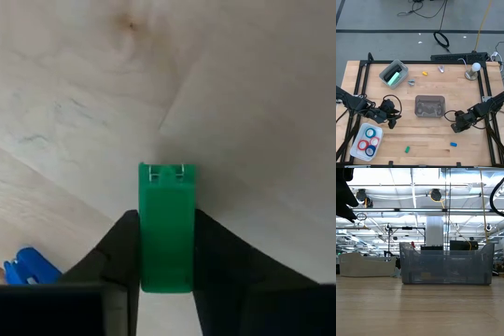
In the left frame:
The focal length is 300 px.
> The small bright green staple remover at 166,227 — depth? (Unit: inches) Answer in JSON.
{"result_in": 3.5}
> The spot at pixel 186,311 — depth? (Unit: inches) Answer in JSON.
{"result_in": 5.4}
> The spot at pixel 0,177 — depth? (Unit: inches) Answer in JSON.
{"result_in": 5.3}
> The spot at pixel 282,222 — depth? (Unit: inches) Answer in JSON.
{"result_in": 3.9}
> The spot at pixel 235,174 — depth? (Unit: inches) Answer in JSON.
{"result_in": 3.8}
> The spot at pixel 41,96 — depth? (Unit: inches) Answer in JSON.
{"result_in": 4.1}
